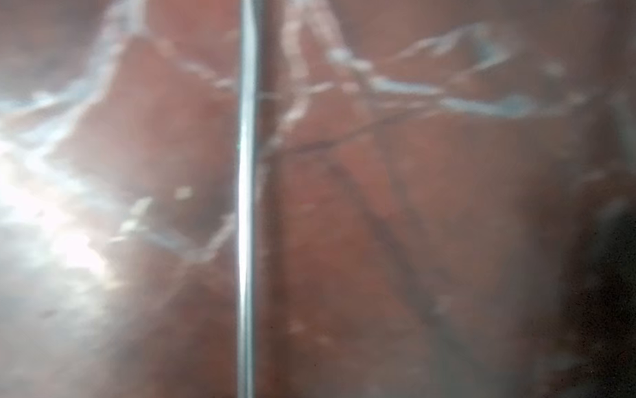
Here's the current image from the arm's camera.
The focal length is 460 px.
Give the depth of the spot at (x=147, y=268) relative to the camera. 3.0 inches
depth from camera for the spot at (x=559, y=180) 3.3 inches
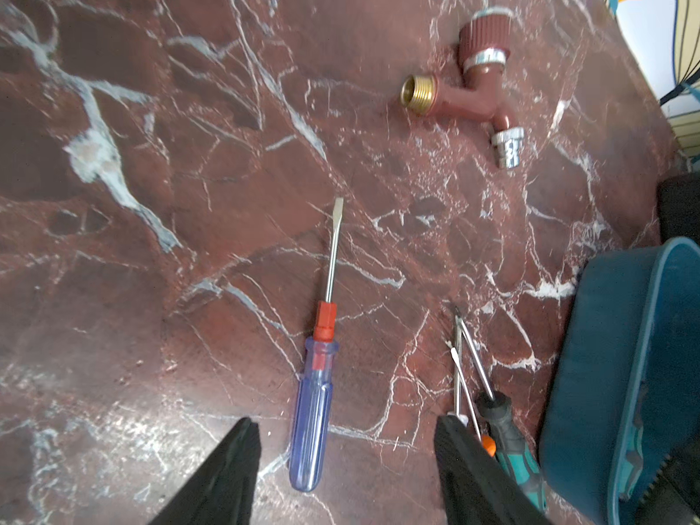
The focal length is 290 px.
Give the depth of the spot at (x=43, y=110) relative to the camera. 5.5 inches
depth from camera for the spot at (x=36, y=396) 5.4 inches
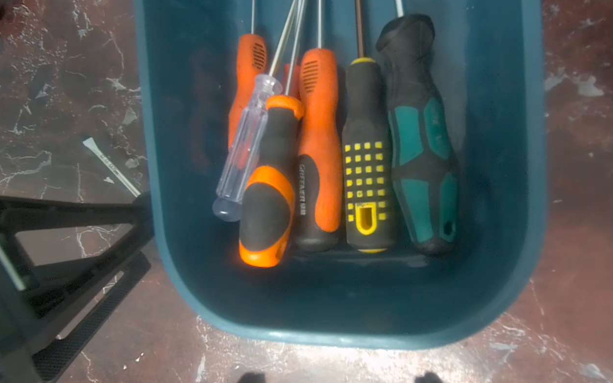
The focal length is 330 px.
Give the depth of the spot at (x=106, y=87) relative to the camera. 10.6 inches
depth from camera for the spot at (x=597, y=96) 5.8 inches
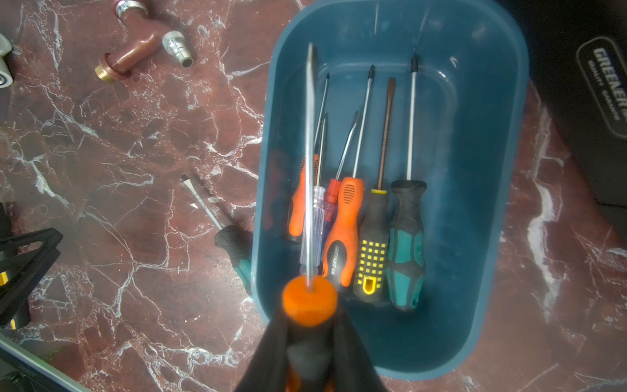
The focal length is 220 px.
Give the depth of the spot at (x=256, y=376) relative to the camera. 2.4 inches
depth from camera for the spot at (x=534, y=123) 7.3 inches
